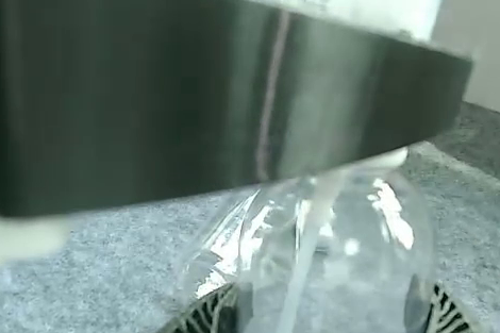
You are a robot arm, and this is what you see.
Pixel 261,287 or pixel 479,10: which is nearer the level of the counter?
pixel 479,10

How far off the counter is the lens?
approx. 20.2 cm

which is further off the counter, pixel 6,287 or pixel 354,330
pixel 354,330

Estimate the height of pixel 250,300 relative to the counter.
approx. 11.6 cm

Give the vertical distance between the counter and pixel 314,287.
approx. 12.3 cm

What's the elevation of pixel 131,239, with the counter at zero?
approx. 0.0 cm

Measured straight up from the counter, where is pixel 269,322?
approx. 11.3 cm

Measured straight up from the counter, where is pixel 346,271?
approx. 12.7 cm

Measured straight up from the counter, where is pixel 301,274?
approx. 12.6 cm

